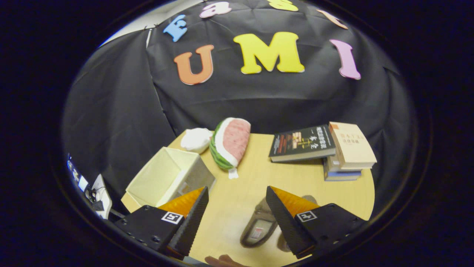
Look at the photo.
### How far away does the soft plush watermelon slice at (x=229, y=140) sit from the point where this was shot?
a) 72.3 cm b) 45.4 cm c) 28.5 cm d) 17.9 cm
b

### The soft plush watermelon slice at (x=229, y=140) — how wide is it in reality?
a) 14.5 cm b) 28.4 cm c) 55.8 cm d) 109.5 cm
a

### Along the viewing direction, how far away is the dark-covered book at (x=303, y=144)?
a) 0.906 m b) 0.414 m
b

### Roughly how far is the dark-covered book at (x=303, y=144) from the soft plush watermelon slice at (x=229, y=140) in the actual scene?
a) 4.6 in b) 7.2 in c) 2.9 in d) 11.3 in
d

